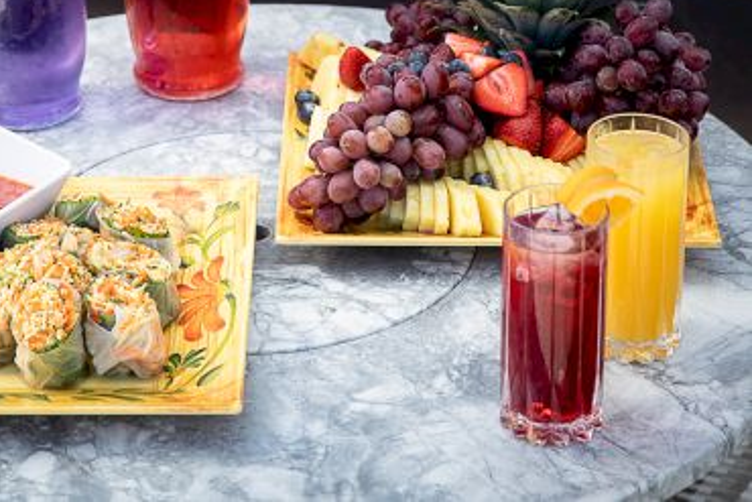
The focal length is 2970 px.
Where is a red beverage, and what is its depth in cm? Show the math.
Pixel: (551, 322)
Endpoints: (547, 185), (553, 444)
Span in the image = sqrt((553 - 547)**2 + (444 - 185)**2) = 259 px
Actual span ~ 15.5 cm
Distance = focal length * actual span / span in the image = 2970 * 15.5 / 259 = 177.7 cm
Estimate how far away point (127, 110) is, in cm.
218.4
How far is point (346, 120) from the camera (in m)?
1.978
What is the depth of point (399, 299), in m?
1.936
